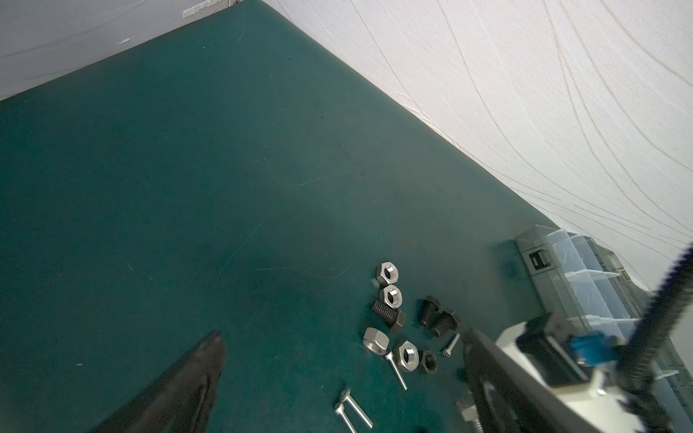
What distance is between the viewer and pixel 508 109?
46.4 cm

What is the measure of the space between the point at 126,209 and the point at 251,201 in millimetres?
104

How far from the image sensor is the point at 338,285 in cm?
26.3

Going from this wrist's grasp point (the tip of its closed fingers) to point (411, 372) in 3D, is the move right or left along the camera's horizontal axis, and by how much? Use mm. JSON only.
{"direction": "right", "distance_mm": 74}

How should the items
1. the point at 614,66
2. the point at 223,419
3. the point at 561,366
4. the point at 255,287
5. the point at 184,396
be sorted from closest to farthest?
the point at 184,396 < the point at 561,366 < the point at 223,419 < the point at 255,287 < the point at 614,66

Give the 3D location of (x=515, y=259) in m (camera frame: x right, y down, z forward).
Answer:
(0.311, 0.083, 0.432)

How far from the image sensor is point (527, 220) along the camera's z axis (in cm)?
51.6

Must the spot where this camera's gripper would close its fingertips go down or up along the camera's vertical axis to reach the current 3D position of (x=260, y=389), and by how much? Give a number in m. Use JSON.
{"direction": "down", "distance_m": 0.083}

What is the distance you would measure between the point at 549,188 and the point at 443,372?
49.5 cm

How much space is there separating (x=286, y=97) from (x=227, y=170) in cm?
15.9

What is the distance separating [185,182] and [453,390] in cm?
34.9

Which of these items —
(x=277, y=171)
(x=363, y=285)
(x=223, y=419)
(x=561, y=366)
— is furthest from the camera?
(x=277, y=171)

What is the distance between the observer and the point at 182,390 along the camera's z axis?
71 millimetres

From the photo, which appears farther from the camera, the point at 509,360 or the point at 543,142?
the point at 543,142

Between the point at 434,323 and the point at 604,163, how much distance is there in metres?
0.482

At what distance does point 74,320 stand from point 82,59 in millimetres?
291

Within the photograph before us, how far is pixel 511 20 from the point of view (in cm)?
37.9

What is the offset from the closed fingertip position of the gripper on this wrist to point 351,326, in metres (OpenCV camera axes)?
(0.010, 0.060, 0.155)

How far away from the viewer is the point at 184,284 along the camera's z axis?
20.3 centimetres

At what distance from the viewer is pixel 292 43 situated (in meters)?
0.443

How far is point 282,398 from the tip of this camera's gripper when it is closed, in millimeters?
146

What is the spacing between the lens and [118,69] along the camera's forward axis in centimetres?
26.7

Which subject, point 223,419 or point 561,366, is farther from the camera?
point 223,419

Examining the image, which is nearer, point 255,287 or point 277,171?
point 255,287

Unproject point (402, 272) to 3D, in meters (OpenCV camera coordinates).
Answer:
(0.077, 0.075, 0.308)

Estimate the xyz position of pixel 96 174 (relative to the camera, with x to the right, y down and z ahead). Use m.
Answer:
(-0.215, -0.029, 0.212)

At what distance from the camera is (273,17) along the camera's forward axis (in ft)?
1.497
